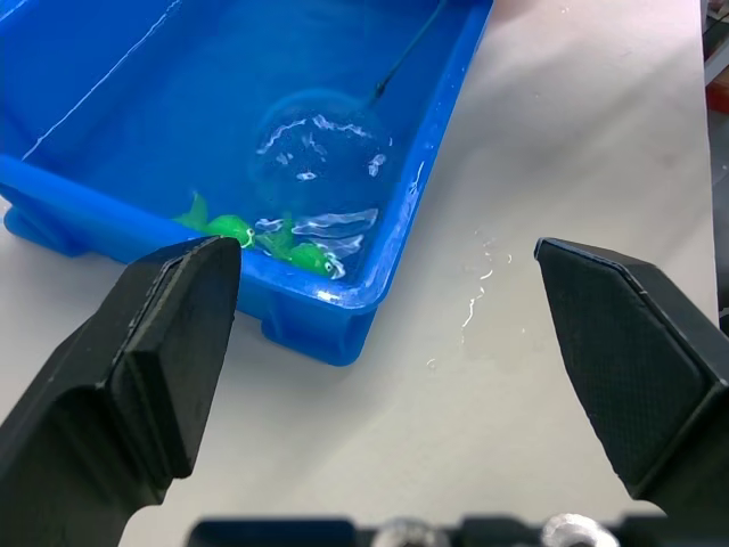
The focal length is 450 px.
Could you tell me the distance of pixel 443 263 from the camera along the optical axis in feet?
0.797

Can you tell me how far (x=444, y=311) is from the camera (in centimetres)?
23.2

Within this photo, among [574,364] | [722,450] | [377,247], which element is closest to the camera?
[722,450]

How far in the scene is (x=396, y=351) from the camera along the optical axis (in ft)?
0.720

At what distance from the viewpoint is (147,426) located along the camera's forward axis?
0.200 ft

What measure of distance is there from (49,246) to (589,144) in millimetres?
330

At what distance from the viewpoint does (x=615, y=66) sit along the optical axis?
352 mm

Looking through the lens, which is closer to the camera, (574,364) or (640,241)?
(574,364)

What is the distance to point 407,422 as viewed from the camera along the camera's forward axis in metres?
0.205

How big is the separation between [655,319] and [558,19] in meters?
0.400

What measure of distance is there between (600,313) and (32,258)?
0.244 m

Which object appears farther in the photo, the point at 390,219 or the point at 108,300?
the point at 390,219

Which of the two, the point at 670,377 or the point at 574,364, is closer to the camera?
the point at 670,377

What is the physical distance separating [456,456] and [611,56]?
1.116ft

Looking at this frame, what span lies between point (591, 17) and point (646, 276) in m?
0.409

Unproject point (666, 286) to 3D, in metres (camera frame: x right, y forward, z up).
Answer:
(0.046, 0.068, -0.002)

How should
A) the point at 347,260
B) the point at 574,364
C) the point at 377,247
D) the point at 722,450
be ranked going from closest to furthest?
the point at 722,450, the point at 574,364, the point at 377,247, the point at 347,260

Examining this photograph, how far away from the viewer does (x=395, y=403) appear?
0.209 metres

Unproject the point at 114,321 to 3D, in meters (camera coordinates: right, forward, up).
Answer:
(-0.034, 0.060, -0.007)

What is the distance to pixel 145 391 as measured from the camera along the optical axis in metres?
0.060

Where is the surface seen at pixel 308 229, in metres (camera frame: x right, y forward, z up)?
(-0.027, 0.220, 0.020)

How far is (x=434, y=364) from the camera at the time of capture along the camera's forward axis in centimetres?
21.9

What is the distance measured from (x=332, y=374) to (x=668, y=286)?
16.2 centimetres
